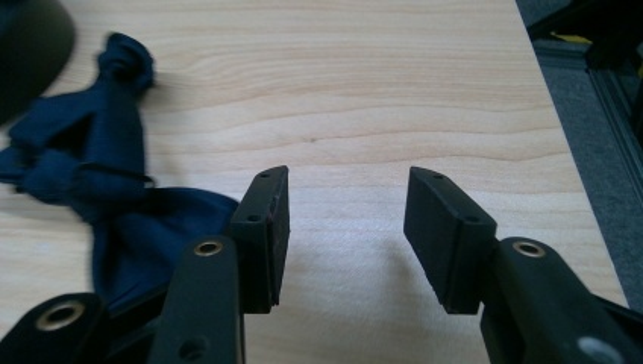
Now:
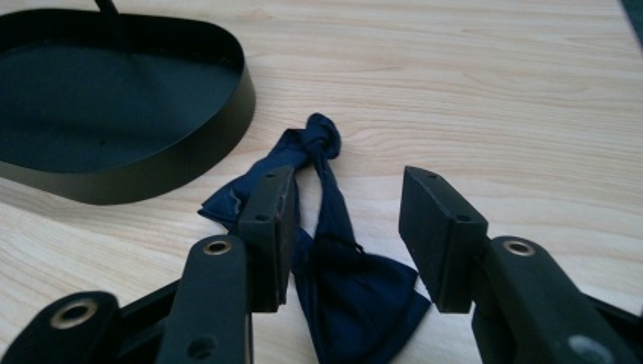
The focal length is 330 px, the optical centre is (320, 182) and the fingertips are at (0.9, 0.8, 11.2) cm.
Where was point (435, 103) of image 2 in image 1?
[288, 22]
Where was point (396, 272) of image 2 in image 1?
[205, 203]
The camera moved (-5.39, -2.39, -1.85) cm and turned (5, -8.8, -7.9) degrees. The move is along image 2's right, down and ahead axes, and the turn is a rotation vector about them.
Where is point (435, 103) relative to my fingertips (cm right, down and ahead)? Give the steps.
Same point in image 1: (288, 22)
Lens distortion: small
With the camera's turn undone = (288, 22) rotated by (-5, 8.8, 7.9) degrees = (358, 57)
Parallax in x = 358 - 435 = -77 px
Pixels from centre = 358 - 320 = 38 px
Depth = (focal length * move right - pixels from centre * move ahead) / parallax = (330 * (-5.39) - 38 * (-1.85)) / (-77) = (-1778.7 - (-70.3)) / (-77) = -1708.4 / (-77) = 22.2 cm
Right of the camera = (x - centre x) * depth / focal length = (435 - 320) * 22.2 / 330 = 7.7 cm
Down from the camera = (y - centre y) * depth / focal length = (103 - 182) * 22.2 / 330 = -5.3 cm
Offset = (right, down, depth) - fingertips = (7.7, -5.3, 22.2) - (0.9, 0.8, 11.2) = (6.8, -6.1, 11.0) cm
Would the fingertips close on that exact spot? no
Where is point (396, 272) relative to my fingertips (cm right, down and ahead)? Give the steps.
Same point in image 1: (205, 203)
Lens distortion: small
With the camera's turn undone = (205, 203) rotated by (-5, 8.8, 7.9) degrees = (255, 219)
Parallax in x = 255 - 396 = -141 px
Pixels from centre = 255 - 320 = -65 px
Depth = (focal length * move right - pixels from centre * move ahead) / parallax = (330 * (-5.39) - (-65) * (-1.85)) / (-141) = (-1778.7 - 120.25) / (-141) = -1898.95 / (-141) = 13.5 cm
Right of the camera = (x - centre x) * depth / focal length = (396 - 320) * 13.5 / 330 = 3.1 cm
Down from the camera = (y - centre y) * depth / focal length = (272 - 182) * 13.5 / 330 = 3.7 cm
Offset = (right, down, depth) - fingertips = (3.1, 3.7, 13.5) - (0.9, 0.8, 11.2) = (2.2, 2.9, 2.3) cm
Would the fingertips close on that exact spot? no
